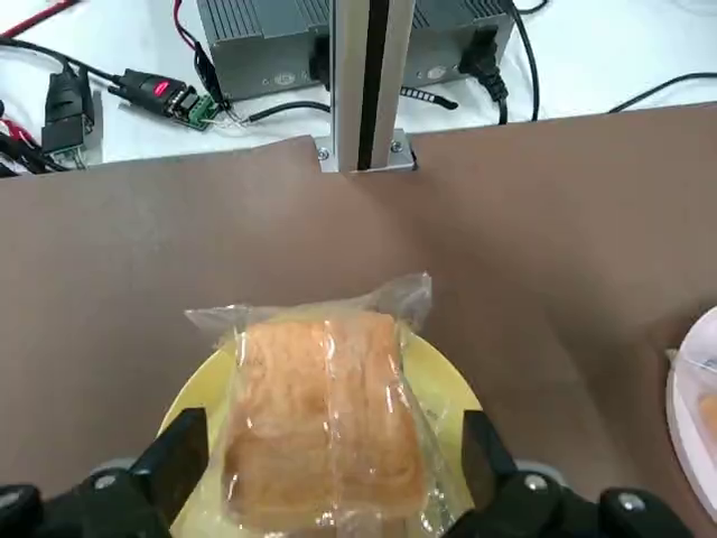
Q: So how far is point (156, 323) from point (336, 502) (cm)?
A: 17.7 cm
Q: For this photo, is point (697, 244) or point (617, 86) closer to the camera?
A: Point (697, 244)
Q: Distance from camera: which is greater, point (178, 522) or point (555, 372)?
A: Point (555, 372)
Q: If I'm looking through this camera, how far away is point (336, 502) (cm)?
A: 16.2 cm
